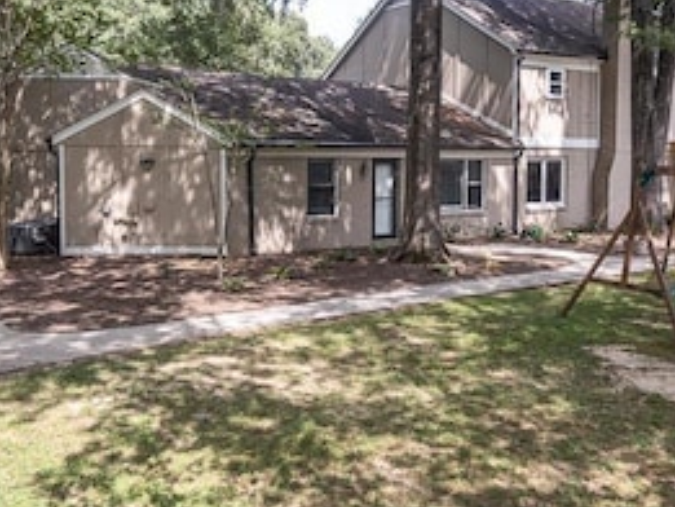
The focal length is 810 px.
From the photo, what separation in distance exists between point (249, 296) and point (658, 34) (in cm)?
1331

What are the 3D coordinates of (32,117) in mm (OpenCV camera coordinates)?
(-7370, -3330, 19521)

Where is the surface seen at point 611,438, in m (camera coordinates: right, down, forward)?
(2.36, 1.56, 7.06)

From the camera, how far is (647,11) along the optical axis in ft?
70.5

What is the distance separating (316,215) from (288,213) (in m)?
0.75

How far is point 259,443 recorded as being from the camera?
272 inches

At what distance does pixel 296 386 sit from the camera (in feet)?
28.2

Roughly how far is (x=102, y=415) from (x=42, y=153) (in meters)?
13.6

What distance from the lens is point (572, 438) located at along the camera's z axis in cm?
706

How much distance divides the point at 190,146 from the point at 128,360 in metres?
9.37

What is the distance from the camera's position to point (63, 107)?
19866mm

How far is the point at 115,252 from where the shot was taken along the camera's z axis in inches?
720

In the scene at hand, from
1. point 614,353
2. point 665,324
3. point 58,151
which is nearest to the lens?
point 614,353

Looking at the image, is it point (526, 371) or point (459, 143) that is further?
point (459, 143)

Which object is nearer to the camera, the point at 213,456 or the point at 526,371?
the point at 213,456

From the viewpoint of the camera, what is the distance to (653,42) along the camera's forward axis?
2077cm

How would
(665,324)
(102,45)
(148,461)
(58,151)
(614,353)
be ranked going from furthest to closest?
(102,45) → (58,151) → (665,324) → (614,353) → (148,461)

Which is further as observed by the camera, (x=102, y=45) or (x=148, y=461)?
(x=102, y=45)

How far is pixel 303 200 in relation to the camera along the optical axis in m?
19.0

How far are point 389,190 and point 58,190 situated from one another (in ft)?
25.8

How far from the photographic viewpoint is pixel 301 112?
20.2 metres

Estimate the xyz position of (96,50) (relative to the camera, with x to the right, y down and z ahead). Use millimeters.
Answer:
(-6227, -5311, 20786)

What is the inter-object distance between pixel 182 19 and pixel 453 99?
12714 mm
